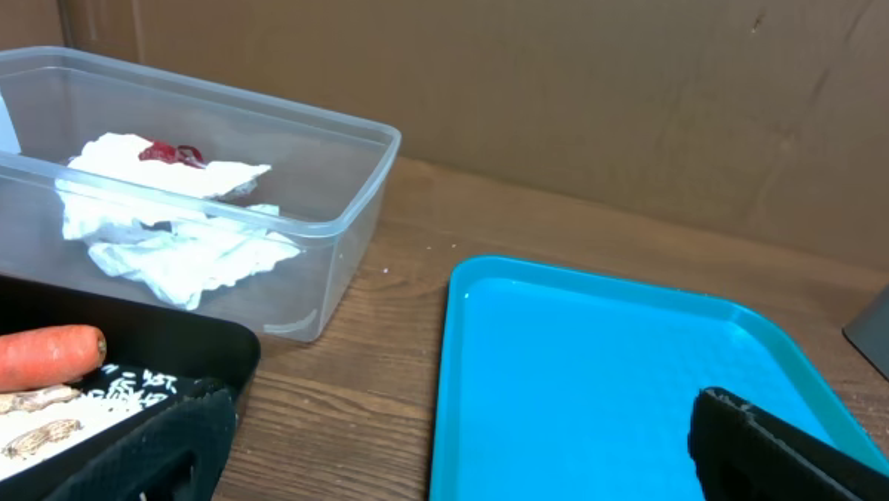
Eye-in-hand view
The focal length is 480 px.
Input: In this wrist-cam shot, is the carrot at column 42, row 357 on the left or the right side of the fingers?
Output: left
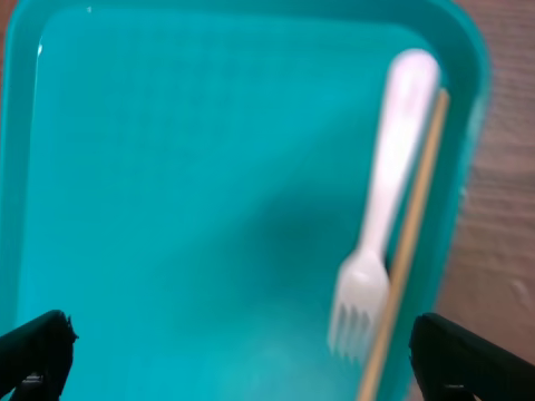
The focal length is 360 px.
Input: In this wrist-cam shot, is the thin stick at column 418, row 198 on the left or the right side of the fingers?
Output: right
